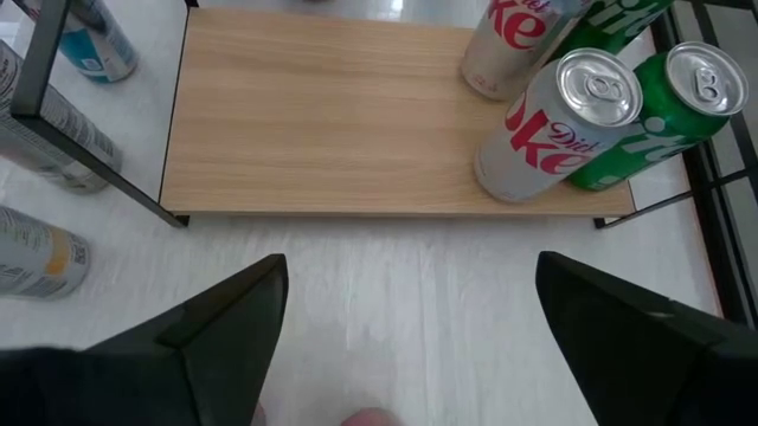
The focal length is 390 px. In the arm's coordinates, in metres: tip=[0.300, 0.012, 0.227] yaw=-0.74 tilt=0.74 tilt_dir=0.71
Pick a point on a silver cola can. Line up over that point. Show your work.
Silver cola can: at (572, 113)
Where the gripper would land: (358, 333)
Offset right in the image: about 0.109 m
Offset up in the image: about 0.109 m
Image right, in the arm's axes = (cos(yaw), sin(yaw)) = (cos(-0.74), sin(-0.74)) = (0.738, -0.674)
Image up, in the arm's axes = (-sin(yaw), cos(yaw)) = (0.674, 0.738)
Move = offset right * image right + offset up * image up = 0.109 * (0.738, -0.674) + 0.109 * (0.674, 0.738) = (0.154, 0.007) m
New position = tip + move = (0.300, 0.012) + (0.154, 0.007) = (0.454, 0.019) m
Distance to move = sqrt(0.154^2 + 0.007^2) = 0.154 m
Lined up before the move (within 0.02 m)? 0.154 >= 0.02, so no
